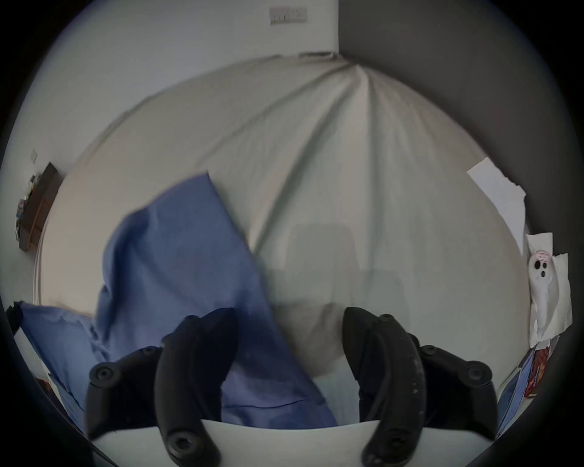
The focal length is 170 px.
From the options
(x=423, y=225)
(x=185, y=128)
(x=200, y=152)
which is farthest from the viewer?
(x=185, y=128)

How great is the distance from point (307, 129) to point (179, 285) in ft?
0.794

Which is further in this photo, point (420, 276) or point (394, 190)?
point (394, 190)

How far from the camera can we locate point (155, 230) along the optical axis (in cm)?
14.3

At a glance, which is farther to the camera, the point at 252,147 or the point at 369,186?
the point at 252,147

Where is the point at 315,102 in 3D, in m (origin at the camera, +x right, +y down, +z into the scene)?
(0.037, -0.207, 0.220)

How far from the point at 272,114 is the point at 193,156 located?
12.6cm

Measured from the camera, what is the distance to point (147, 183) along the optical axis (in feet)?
0.573

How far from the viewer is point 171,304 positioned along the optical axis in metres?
0.161

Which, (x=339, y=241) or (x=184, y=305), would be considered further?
(x=184, y=305)

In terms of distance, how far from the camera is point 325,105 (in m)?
0.215

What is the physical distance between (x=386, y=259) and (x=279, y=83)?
40.5 centimetres

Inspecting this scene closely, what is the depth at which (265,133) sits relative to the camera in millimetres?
188

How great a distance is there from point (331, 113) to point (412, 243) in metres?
0.201

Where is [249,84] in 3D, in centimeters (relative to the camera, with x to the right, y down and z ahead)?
(-10.2, -35.8, 30.4)

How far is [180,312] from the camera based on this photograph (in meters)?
0.158

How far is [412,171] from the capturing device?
150 mm

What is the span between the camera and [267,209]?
136mm

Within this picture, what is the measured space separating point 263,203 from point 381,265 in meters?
0.103

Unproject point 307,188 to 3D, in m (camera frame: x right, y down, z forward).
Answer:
(0.013, -0.039, 0.144)

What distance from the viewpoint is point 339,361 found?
8.8 cm

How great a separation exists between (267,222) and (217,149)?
0.427 ft

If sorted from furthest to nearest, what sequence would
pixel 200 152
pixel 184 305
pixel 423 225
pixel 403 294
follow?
pixel 200 152, pixel 184 305, pixel 423 225, pixel 403 294
